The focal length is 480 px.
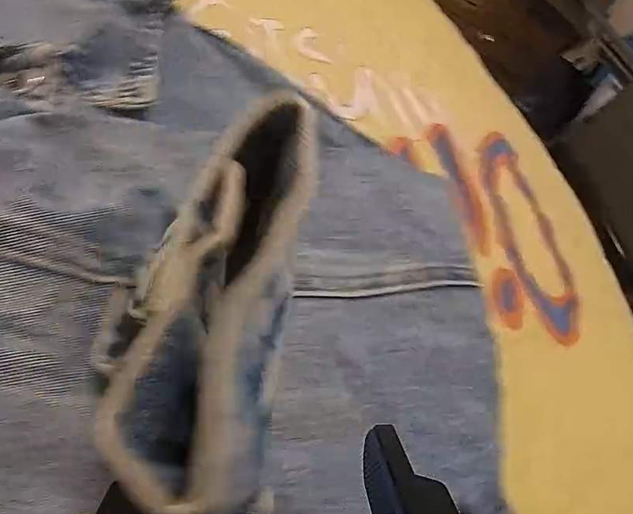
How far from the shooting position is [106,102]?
22.6 centimetres

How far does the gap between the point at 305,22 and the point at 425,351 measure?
13.20 inches

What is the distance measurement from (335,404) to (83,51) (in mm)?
225

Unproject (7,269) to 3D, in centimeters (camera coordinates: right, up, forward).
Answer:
(-11.4, -0.2, 15.2)

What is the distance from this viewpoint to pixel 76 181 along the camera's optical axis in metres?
0.190

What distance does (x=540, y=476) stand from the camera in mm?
257

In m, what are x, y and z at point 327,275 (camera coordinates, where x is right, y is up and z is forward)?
(0.006, -0.009, 0.243)

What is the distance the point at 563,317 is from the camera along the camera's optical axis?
0.375 m

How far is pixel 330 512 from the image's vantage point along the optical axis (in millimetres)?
179

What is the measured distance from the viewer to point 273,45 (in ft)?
1.207

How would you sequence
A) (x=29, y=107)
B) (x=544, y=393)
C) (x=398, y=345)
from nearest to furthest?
(x=29, y=107)
(x=398, y=345)
(x=544, y=393)

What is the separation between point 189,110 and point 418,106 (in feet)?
0.852

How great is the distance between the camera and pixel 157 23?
0.874ft

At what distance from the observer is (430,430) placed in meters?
0.219

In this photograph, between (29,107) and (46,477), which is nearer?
(46,477)

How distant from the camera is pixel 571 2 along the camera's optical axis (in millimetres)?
1320

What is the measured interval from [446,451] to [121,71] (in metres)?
0.264

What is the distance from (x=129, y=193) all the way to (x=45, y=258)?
0.053 meters

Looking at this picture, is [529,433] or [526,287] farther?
[526,287]

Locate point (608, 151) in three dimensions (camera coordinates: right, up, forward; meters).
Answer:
(0.701, 0.269, 0.988)

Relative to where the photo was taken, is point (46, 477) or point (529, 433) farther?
point (529, 433)

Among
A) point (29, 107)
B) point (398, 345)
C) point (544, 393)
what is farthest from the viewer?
point (544, 393)

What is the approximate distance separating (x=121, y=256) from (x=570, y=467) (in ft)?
1.018
